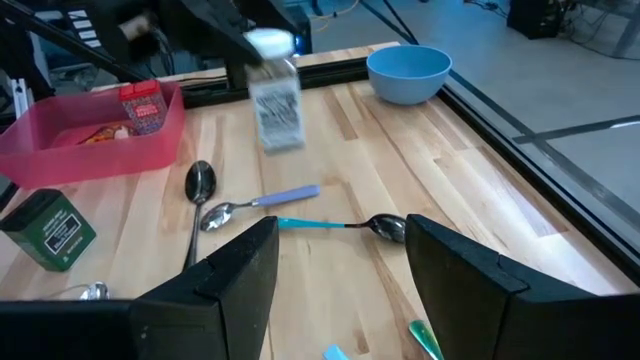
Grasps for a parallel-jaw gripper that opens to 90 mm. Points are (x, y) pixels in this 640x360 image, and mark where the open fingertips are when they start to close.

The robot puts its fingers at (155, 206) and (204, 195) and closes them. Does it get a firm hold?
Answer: No

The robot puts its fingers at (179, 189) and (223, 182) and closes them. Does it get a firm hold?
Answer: Yes

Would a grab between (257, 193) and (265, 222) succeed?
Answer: Yes

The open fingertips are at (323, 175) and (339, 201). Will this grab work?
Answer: No

